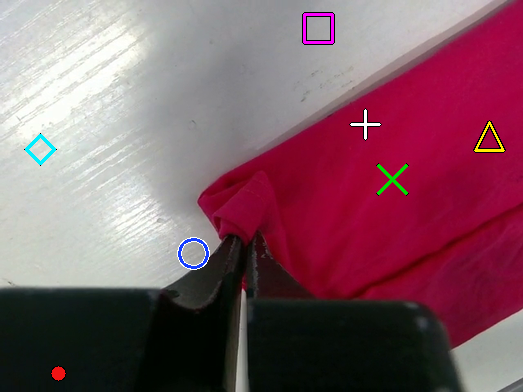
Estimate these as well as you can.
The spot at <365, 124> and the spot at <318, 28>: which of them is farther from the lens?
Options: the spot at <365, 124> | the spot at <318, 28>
the spot at <365, 124>

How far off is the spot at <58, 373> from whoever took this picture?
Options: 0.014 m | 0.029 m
0.029 m

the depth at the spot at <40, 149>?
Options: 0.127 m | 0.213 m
0.127 m

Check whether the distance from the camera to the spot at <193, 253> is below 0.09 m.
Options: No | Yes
No

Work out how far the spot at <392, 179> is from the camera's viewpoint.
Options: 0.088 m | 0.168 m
0.168 m

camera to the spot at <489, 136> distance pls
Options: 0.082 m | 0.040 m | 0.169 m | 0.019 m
0.169 m

